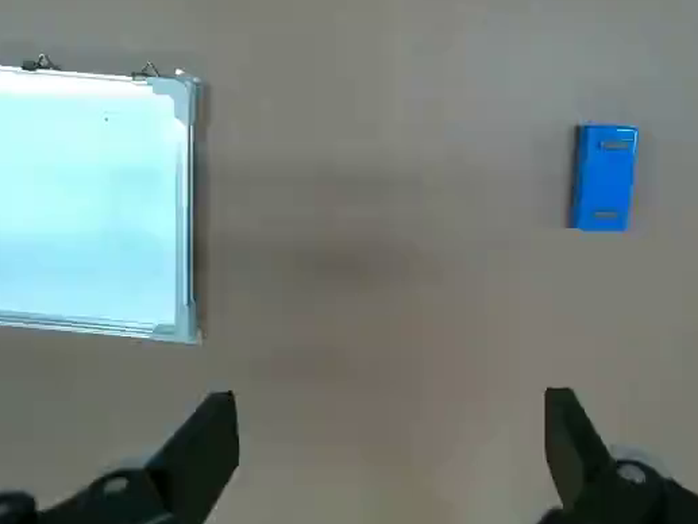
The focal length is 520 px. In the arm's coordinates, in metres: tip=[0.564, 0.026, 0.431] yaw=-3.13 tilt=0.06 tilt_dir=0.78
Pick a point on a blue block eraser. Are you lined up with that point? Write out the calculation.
Blue block eraser: at (604, 146)
Spot straight below the gripper: (433, 199)
Error right in the picture ~ 0.173 m
Error up in the picture ~ 0.057 m
Picture right, in the arm's axes = (cos(yaw), sin(yaw)) = (cos(-3.13), sin(-3.13)) = (-1.000, -0.012)
Picture up, in the arm's axes = (-sin(yaw), cos(yaw)) = (0.012, -1.000)
Move = error right * picture right + error up * picture up = 0.173 * (-1.000, -0.012) + 0.057 * (0.012, -1.000) = (-0.172, -0.059) m
Target = tip + move = (0.564, 0.026) + (-0.172, -0.059) = (0.392, -0.033) m
Distance to move = sqrt((-0.172)**2 + (-0.059)**2) = 0.182 m
Lined up (within 0.02 m)? 0.182 >= 0.02, so no
